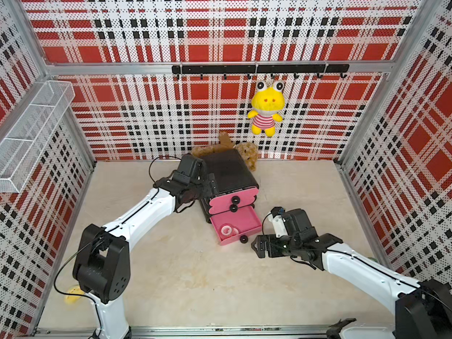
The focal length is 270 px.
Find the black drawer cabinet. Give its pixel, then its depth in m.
(231, 174), 0.971 m
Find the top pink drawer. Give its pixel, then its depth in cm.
(249, 192), 90.6 cm
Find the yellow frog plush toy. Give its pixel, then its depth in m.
(268, 100), 0.935 m
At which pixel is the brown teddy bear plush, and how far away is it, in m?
(250, 153), 1.158 m
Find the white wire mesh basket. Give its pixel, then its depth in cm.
(8, 170), 69.7 cm
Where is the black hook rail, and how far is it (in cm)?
(225, 69), 90.3 cm
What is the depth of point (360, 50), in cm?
89.2
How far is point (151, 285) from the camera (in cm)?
87.9
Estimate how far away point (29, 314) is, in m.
0.848
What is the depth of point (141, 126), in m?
1.154
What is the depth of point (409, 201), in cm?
87.7
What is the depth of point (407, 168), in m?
0.888
